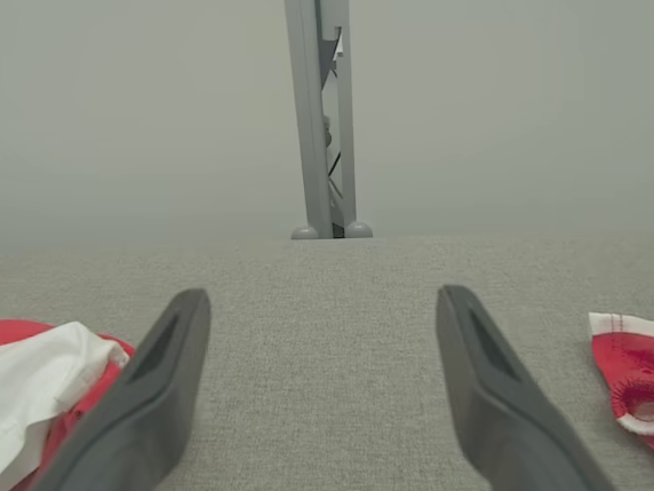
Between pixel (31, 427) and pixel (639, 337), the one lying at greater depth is pixel (639, 337).
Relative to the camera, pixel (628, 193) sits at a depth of 29.7 inches.
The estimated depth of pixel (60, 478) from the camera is 2.6 inches.
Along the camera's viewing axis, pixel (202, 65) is 27.4 inches out.
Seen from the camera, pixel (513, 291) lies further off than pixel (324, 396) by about 3.6 inches.
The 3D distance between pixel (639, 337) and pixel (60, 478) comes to 12.6 inches.
